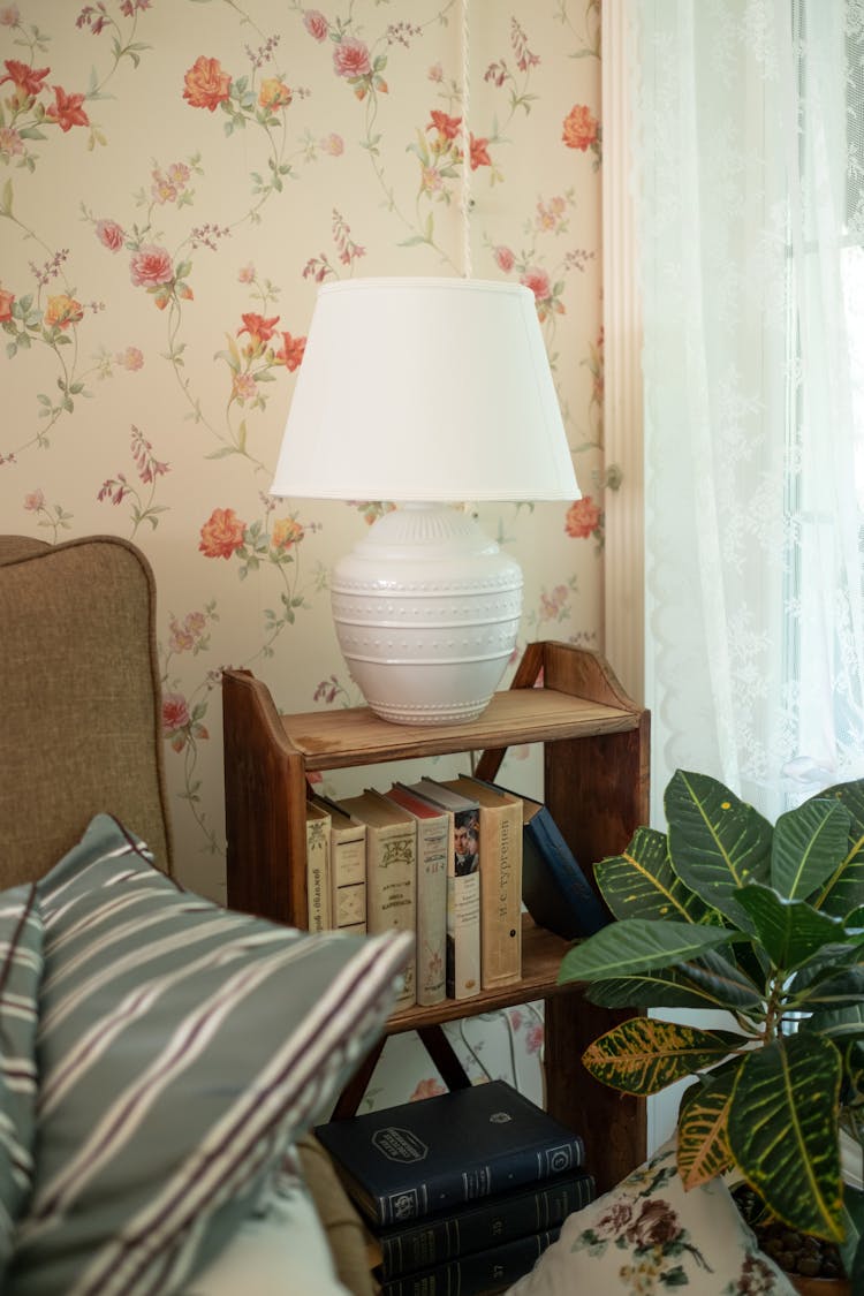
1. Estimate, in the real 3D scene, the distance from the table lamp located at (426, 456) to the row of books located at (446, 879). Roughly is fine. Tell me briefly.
Just about 47 centimeters.
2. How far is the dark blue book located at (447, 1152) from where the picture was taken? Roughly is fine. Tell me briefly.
Somewhere near 199 centimeters.
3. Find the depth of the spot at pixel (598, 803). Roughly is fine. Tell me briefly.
214 centimeters from the camera.
